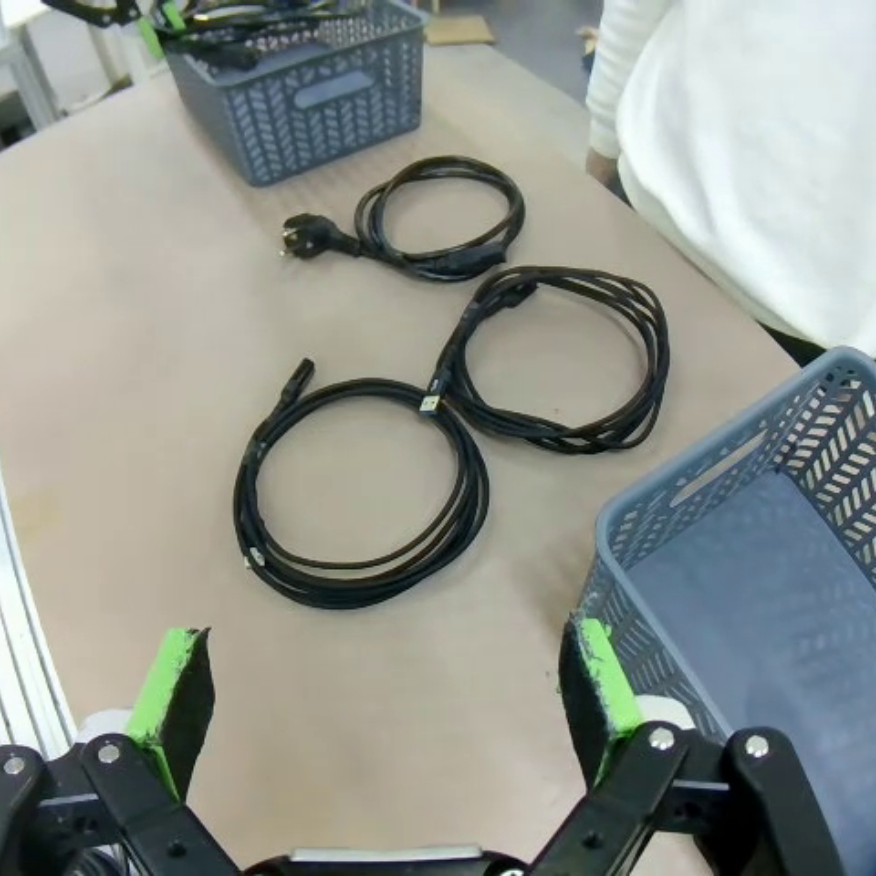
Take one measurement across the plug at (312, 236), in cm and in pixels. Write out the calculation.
True size: about 5.6 cm
Edge pixels: (283, 236), (349, 236)
Size in the image = 349 - 283 = 66 px
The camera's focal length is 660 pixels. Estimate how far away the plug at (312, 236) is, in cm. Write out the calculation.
Depth = focal length * true size / size in the image = 660 * 5.6 / 66 = 56.0 cm
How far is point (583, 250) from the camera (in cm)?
54.2
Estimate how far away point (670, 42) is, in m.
0.440
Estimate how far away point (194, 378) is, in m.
0.501
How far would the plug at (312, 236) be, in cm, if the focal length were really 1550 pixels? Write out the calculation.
Depth = focal length * true size / size in the image = 1550 * 5.6 / 66 = 131.5 cm
